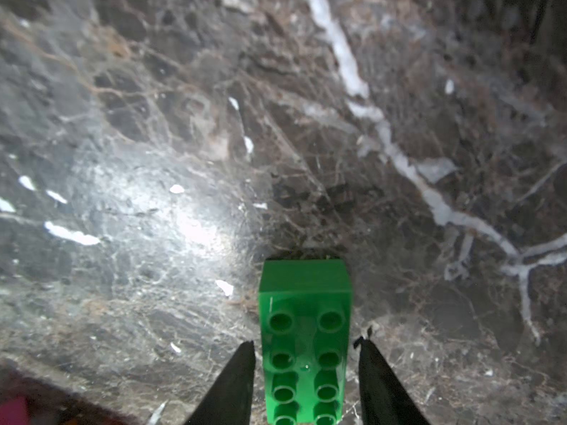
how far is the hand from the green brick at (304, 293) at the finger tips About 31 mm straight-line.
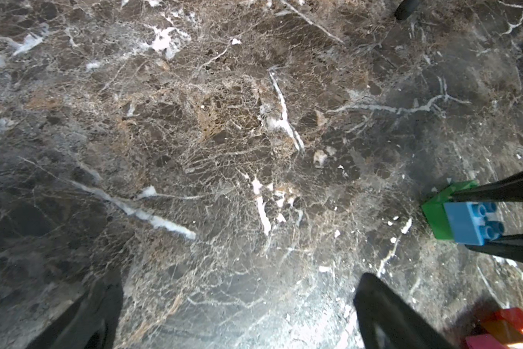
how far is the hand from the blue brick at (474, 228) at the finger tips About 225 mm straight-line.
